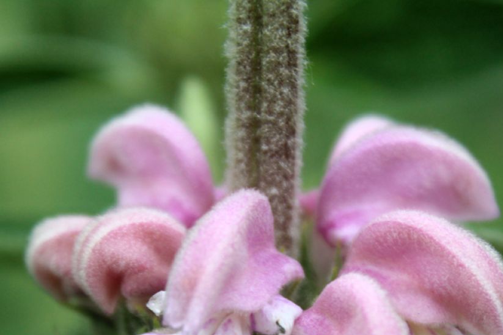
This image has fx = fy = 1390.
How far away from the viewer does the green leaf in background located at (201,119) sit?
17 cm
